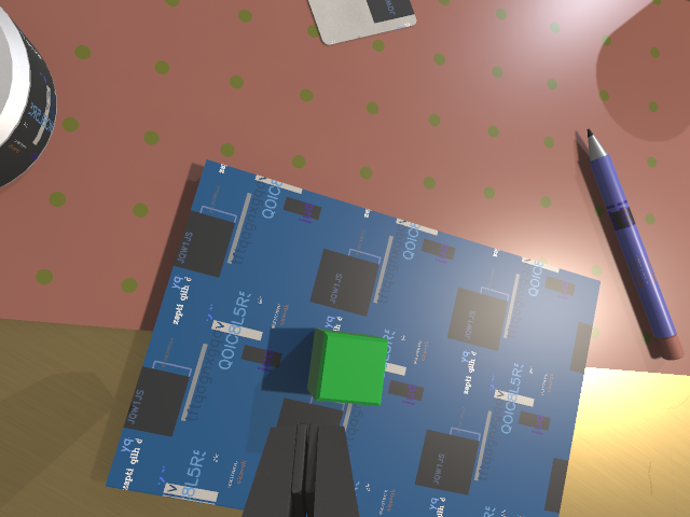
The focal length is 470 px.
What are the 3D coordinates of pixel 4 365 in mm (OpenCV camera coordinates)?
(-144, 45, 197)

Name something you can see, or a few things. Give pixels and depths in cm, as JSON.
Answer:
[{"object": "book", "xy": [371, 275], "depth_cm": 22.3}, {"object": "cube", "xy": [347, 367], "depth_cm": 18.9}, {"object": "pen", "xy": [634, 251], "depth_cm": 25.6}]

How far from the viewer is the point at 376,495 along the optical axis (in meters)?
0.214

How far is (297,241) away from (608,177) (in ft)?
0.576

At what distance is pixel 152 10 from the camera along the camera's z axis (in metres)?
0.220

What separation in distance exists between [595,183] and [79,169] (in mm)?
268

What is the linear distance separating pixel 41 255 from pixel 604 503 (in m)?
0.307

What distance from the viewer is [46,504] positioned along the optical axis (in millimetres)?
196

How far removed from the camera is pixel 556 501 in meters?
0.233

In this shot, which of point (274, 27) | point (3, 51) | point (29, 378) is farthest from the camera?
point (274, 27)

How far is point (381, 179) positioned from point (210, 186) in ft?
0.276

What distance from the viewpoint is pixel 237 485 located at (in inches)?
7.95

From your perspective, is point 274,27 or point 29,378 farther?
point 274,27

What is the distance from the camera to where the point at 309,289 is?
0.216m

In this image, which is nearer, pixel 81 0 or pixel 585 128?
pixel 81 0

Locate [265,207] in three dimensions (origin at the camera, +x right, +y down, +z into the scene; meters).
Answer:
(-0.037, -0.024, 0.215)

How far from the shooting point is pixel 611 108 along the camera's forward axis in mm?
272

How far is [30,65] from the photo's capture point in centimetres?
18.0
